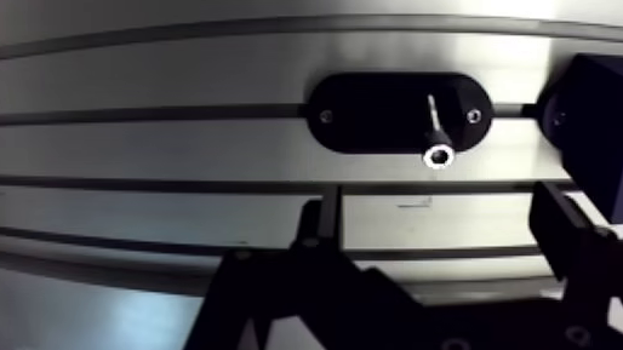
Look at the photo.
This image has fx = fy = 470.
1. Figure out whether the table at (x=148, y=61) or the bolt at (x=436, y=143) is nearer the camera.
bolt
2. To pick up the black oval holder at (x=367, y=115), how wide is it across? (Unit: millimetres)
44
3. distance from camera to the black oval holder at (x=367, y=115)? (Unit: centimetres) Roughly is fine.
25
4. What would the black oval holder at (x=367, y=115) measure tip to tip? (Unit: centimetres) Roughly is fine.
10
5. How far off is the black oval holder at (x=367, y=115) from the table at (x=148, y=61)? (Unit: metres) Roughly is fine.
0.14
